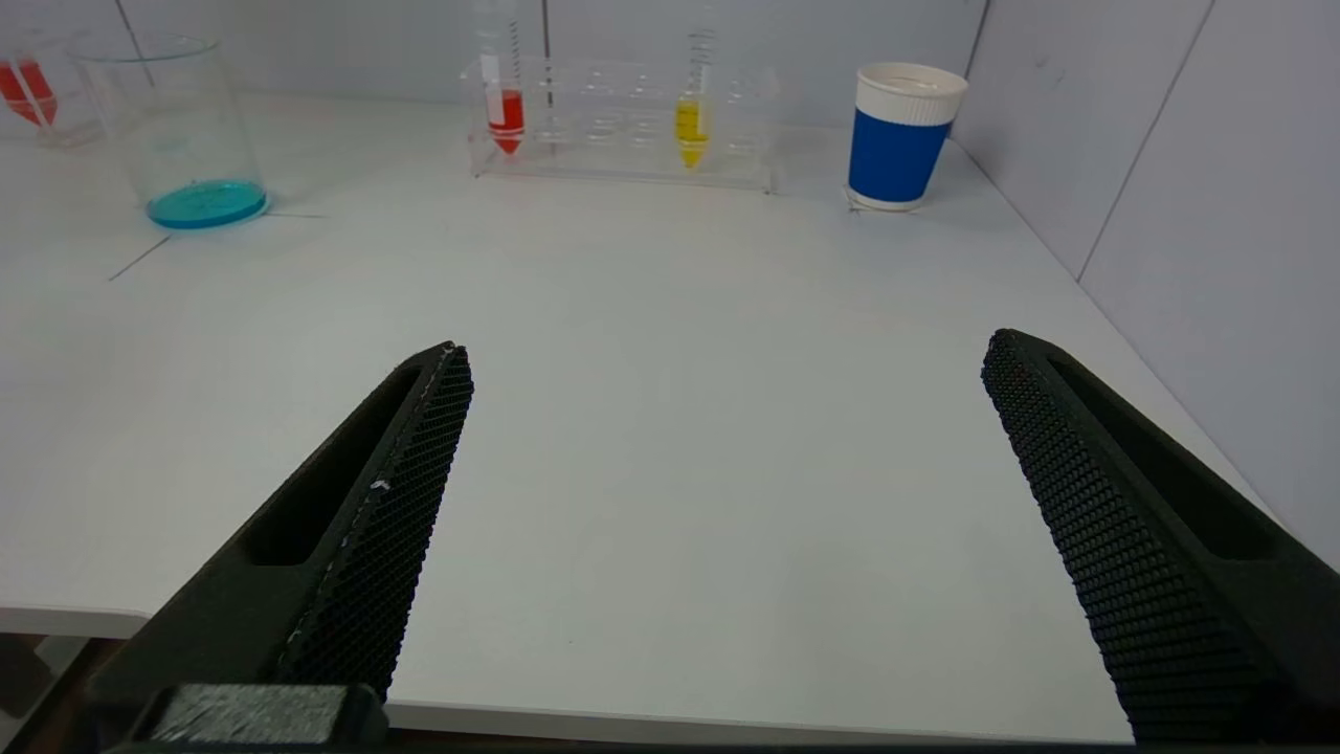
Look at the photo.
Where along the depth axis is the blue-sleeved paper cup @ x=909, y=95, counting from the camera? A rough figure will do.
About 46 cm from the camera.

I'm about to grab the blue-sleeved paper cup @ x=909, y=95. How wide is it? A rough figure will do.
About 6 cm across.

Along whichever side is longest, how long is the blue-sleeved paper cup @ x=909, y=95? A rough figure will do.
Around 11 cm long.

